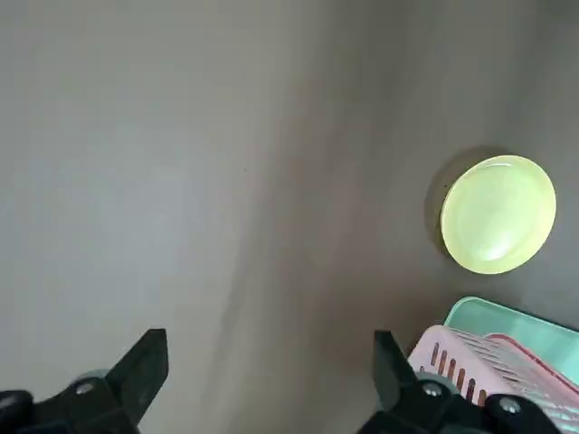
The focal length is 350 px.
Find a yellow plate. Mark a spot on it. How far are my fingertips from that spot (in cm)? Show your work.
Where the fingertips would meet: pixel (272, 335), depth ≈ 15.6 cm
Yellow plate: pixel (498, 216), depth ≈ 54.7 cm
Ahead = object depth - fingertip depth = 54.7 - 15.6 = 39.1 cm
Right of the fingertips ≈ 33.3 cm
Down from the fingertips ≈ -5.9 cm
Distance = √(ahead² + right² + down²) = √(39.1² + 33.3² + (-5.9)²) = 51.7 cm
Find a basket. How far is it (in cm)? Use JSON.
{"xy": [487, 365], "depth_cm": 22.6}
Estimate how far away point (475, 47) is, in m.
0.49
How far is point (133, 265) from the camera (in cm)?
50.8
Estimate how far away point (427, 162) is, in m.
0.52
